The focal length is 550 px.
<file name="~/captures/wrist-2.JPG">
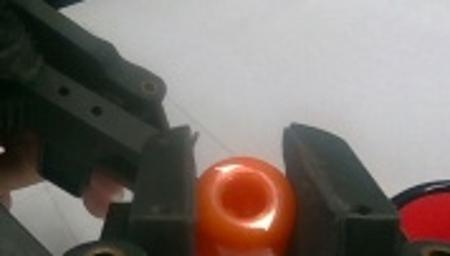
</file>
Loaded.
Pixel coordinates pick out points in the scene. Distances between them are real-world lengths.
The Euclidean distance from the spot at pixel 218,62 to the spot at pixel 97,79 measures 22.6cm.
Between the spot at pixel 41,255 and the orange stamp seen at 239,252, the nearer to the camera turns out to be the orange stamp seen at 239,252.
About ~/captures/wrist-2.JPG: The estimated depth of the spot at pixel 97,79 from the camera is 15.5cm.
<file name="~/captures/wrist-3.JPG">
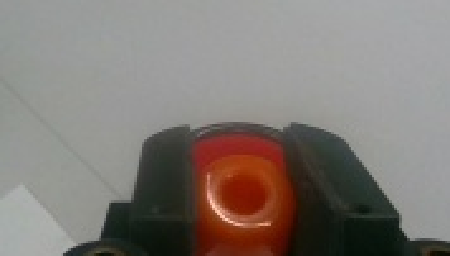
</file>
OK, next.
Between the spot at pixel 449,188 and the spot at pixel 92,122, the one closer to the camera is the spot at pixel 449,188.
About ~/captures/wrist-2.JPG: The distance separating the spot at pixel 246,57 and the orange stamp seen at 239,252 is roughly 30.1cm.
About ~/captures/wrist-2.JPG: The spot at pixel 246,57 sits 37.8cm from the camera.
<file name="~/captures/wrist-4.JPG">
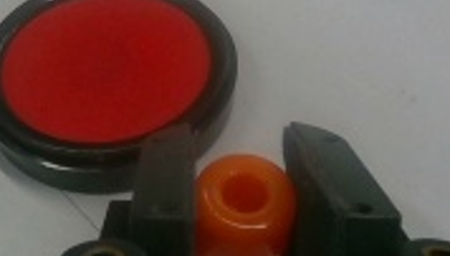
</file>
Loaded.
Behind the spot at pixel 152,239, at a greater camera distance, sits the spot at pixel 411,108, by 8.4cm.
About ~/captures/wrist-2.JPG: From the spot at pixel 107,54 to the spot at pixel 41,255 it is 6.1cm.
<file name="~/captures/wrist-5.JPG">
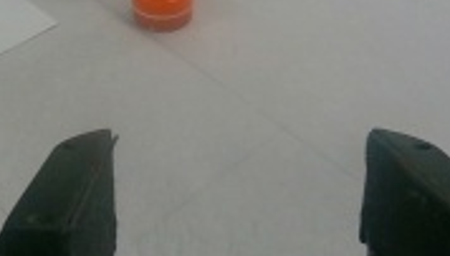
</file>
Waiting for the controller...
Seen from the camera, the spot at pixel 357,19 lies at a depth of 24.7cm.
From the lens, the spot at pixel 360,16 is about 24.8cm away.
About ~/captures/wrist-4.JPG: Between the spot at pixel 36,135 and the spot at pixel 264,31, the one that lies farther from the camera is the spot at pixel 264,31.
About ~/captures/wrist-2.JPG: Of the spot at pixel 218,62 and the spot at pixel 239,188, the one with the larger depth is the spot at pixel 218,62.
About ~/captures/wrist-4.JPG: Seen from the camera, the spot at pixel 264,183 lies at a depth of 8.3cm.
